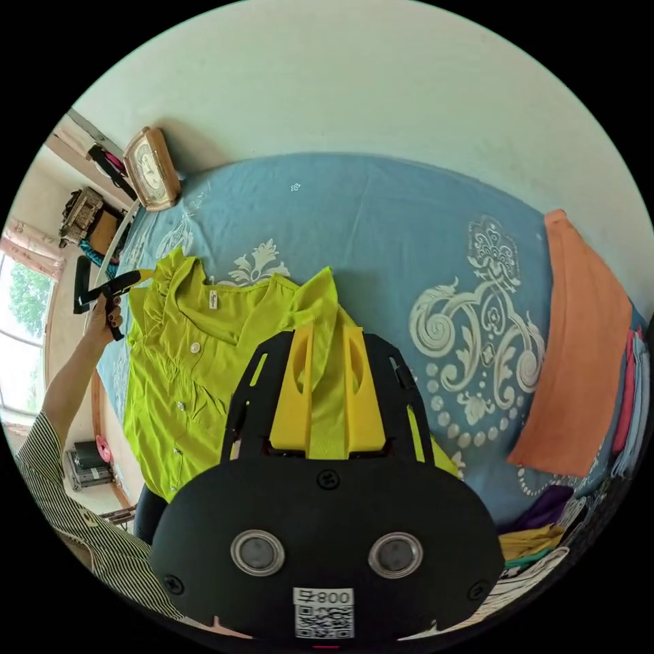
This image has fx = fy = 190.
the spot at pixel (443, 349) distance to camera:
24.3 cm
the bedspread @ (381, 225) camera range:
28.9 cm
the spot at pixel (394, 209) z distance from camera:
28.9 cm
